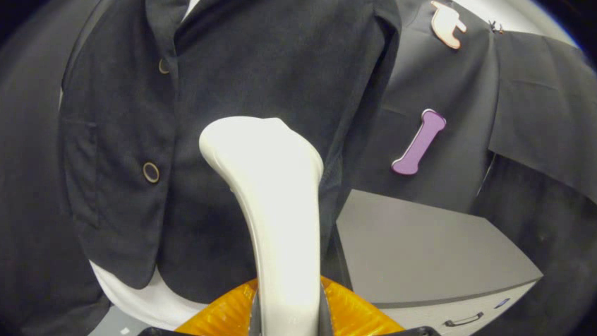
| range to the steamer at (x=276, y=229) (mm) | 119 |
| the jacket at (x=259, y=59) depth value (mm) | 198 |
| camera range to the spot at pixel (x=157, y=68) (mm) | 187 |
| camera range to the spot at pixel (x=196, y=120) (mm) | 207 |
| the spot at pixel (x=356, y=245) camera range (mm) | 275 |
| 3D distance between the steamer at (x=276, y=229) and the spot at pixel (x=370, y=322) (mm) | 74 |
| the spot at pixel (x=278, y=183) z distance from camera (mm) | 130 |
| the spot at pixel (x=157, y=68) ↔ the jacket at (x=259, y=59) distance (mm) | 109 |
